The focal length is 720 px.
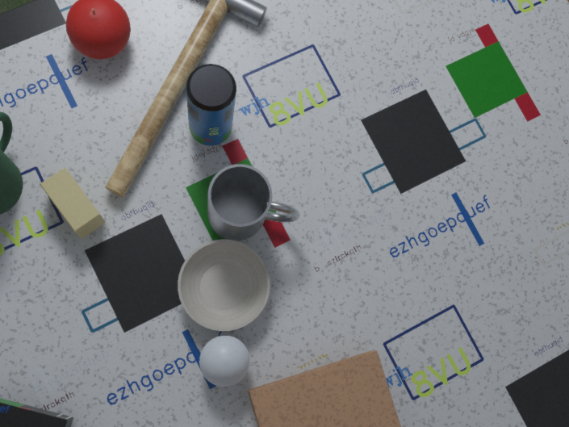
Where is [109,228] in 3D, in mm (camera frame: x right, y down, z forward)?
(-207, 18, 854)

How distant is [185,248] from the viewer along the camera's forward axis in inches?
33.83

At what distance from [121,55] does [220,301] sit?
1.081 feet

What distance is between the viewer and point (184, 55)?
0.881 metres

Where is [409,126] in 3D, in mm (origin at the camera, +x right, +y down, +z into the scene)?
(161, -112, 922)

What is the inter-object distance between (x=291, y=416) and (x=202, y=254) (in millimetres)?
210

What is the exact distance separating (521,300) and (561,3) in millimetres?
415

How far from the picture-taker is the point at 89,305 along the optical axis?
0.834m

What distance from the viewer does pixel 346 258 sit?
2.881 ft

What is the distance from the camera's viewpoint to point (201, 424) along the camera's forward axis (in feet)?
2.694

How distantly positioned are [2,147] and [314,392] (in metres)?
0.453

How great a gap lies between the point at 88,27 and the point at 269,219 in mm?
304

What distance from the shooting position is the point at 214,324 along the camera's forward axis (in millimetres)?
823

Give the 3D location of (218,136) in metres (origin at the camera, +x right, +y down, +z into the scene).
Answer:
(-0.078, -0.091, 0.850)

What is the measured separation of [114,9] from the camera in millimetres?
843

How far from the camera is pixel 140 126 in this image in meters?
0.862

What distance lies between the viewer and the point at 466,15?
0.962 m
